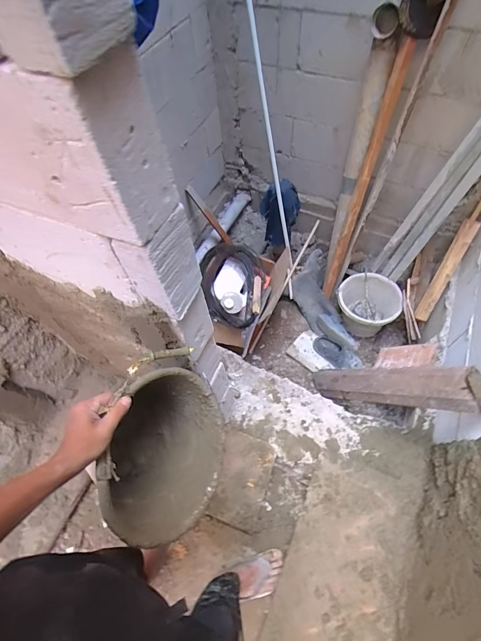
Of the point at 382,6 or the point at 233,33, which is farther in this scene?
the point at 233,33

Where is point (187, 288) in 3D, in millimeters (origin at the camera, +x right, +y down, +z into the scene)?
(-95, -57, 600)

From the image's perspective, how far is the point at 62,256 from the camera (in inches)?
23.14

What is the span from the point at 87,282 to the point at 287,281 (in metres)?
1.24

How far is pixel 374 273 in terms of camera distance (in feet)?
5.30

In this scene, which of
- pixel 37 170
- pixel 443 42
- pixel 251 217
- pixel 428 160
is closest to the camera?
pixel 37 170

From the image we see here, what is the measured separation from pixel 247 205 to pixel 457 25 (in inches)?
45.75

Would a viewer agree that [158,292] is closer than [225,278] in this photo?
Yes

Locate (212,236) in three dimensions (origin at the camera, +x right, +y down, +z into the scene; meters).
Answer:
(-0.157, -0.462, 1.847)

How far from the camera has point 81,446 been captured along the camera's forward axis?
491 millimetres

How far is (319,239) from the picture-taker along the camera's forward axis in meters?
1.92

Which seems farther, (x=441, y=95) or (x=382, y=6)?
(x=441, y=95)

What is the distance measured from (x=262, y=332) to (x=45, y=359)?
95.9 cm

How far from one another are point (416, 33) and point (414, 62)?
71mm

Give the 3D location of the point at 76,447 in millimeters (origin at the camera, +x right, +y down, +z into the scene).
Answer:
(-240, 186, 488)

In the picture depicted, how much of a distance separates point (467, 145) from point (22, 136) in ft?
4.27

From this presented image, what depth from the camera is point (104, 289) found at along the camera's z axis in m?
0.62

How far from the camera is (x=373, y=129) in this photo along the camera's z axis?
120.5cm

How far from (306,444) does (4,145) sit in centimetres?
118.4

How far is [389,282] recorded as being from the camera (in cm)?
159.1

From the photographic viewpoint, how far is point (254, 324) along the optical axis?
1.40 metres

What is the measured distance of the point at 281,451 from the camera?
1.23 meters

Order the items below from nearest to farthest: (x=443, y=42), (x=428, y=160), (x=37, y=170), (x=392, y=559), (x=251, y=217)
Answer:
1. (x=37, y=170)
2. (x=392, y=559)
3. (x=443, y=42)
4. (x=428, y=160)
5. (x=251, y=217)
